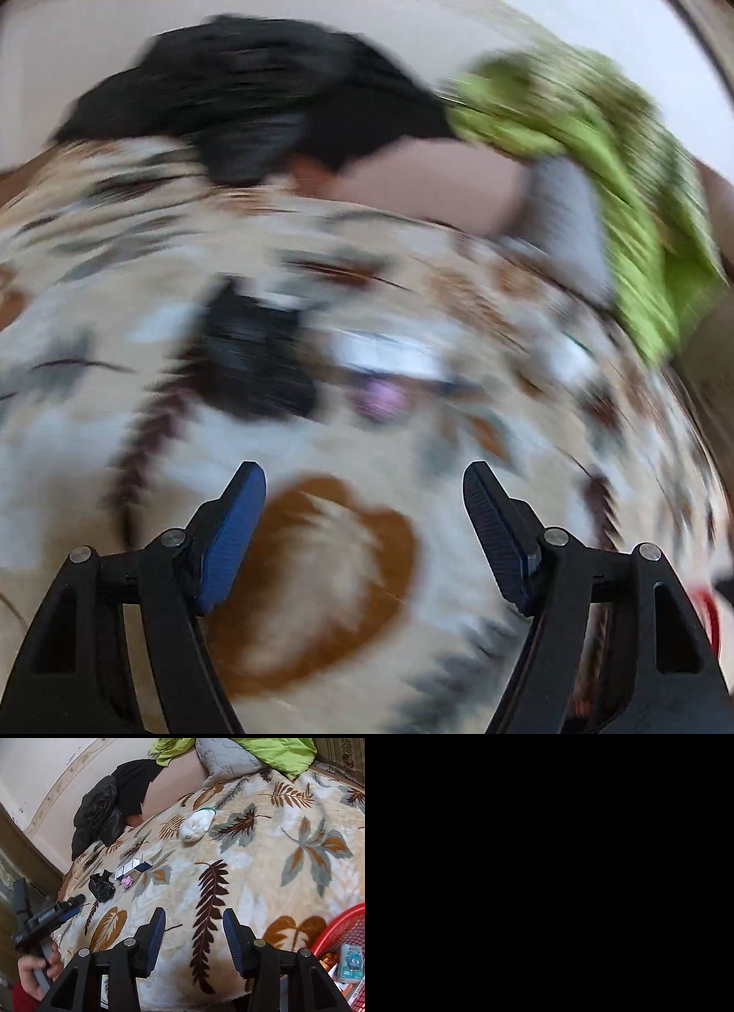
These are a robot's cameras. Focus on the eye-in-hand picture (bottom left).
Input: Which lies at a shorter distance from the camera: the purple paper wad located at (127, 882) or the black jacket located at (105, 812)?
Output: purple paper wad
Input: Do you know how wide the white sock located at (196, 826) is? I need it in millimeters. Roughly is fine.
Output: 56
Input: How far back from the lens is the crumpled black plastic bag located at (102, 887)? I need it in millimeters. Roughly is fine.
Output: 399
Input: At what distance from the camera does the leaf-patterned blanket located at (274, 872) appear? I need it in millimeters. Roughly is fine.
Output: 224
